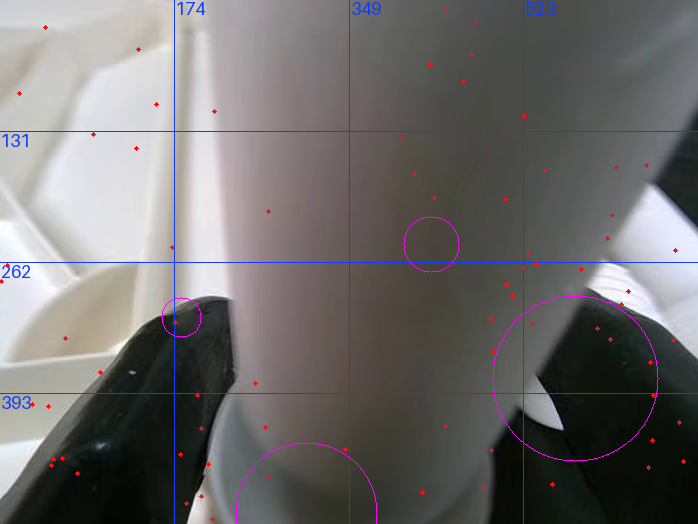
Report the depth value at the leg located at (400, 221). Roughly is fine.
5 cm.

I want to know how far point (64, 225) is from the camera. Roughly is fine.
16 cm.

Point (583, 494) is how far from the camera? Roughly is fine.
7 cm.

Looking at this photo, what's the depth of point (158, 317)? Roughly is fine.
7 cm.

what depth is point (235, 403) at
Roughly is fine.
7 cm.

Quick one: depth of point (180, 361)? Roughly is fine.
7 cm.

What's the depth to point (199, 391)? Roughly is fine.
7 cm.

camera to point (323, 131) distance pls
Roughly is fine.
6 cm.

